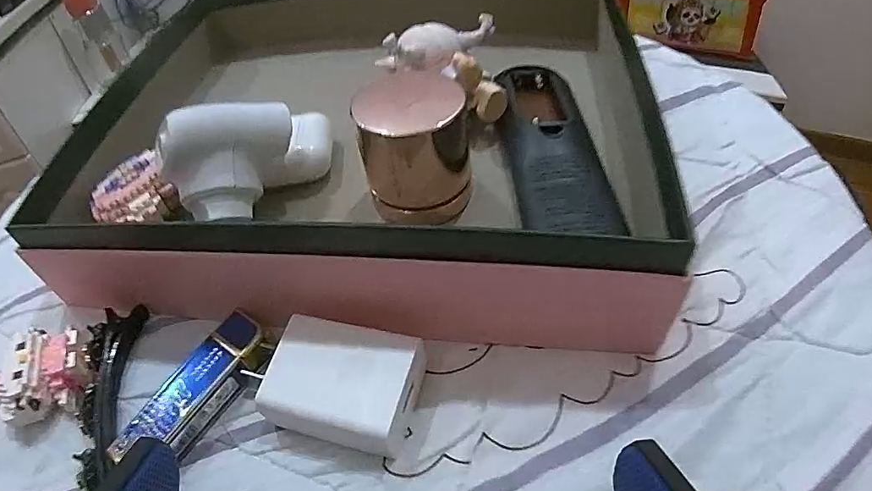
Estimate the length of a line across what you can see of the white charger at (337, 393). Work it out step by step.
Actual size ≈ 4.1 cm
Edge pixels: (324, 440), (356, 326)
Size in pixels = √((356 − 324)² + (440 − 326)²) = 118 px
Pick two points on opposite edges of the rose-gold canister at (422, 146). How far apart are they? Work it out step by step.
Actual size ≈ 4.3 cm
Edge pixels: (359, 150), (467, 144)
Size in pixels = √((467 − 359)² + (150 − 144)²) = 108 px
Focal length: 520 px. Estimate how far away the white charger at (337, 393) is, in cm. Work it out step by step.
Depth = focal length × actual size ÷ size in pixels = 520 × 4.1 ÷ 118 = 18.1 cm
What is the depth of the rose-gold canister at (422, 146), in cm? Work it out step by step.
Depth = focal length × actual size ÷ size in pixels = 520 × 4.3 ÷ 108 = 20.7 cm
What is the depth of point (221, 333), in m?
0.198
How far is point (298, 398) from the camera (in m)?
0.172
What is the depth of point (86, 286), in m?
0.217
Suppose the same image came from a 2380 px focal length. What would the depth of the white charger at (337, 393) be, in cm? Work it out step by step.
Depth = focal length × actual size ÷ size in pixels = 2380 × 4.1 ÷ 118 = 82.7 cm
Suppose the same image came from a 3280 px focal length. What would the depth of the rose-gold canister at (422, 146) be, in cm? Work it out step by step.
Depth = focal length × actual size ÷ size in pixels = 3280 × 4.3 ÷ 108 = 130.6 cm
